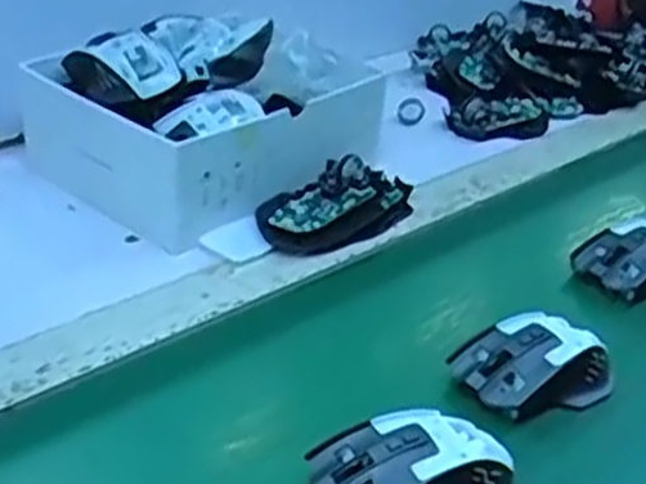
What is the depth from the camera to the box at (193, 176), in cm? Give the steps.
Edge pixels: (47, 178), (358, 60)
Physical size across the view: about 27.6 cm
Size in pixels = sqrt((358 - 47)^2 + (178 - 60)^2) = 333 px
Focal length: about 940 px
Depth = focal length * physical size / size in pixels = 940 * 27.6 / 333 = 77.9 cm
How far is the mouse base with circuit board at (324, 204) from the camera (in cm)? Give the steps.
Edge pixels: (281, 252), (398, 177)
Physical size across the view: about 10.9 cm
Size in pixels = sqrt((398 - 281)^2 + (252 - 177)^2) = 139 px
Depth = focal length * physical size / size in pixels = 940 * 10.9 / 139 = 73.7 cm
